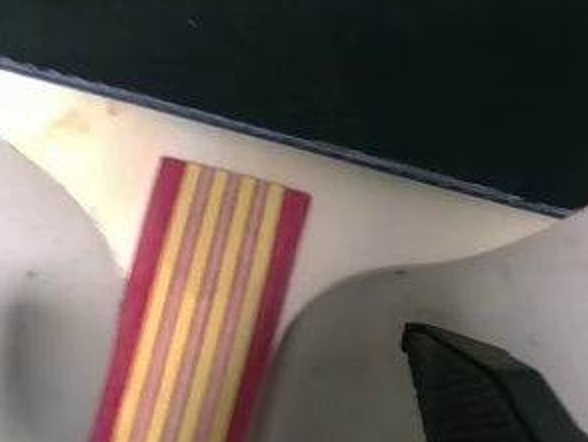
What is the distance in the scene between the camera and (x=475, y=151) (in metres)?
0.127

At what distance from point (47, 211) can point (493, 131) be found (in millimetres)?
82

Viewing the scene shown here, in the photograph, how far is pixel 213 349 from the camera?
120 mm

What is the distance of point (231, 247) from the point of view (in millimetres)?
123

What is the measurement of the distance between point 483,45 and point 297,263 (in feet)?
0.145

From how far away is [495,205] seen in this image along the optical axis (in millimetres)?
129

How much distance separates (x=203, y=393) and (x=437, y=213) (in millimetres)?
46

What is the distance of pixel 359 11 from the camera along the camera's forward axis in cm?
12.9

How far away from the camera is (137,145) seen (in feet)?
0.411

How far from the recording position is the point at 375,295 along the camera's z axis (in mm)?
154

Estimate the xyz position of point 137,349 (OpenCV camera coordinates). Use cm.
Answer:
(-2.4, 2.0, 11.9)

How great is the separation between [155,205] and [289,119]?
0.025m

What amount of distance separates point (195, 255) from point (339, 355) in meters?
0.044

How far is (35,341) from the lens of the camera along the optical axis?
147 mm

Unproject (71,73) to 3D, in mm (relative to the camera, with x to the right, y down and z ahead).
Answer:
(-35, -23, 123)

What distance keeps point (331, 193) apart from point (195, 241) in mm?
23

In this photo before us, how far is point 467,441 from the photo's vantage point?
0.114 metres

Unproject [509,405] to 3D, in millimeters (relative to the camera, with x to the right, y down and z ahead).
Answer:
(27, 24, 103)
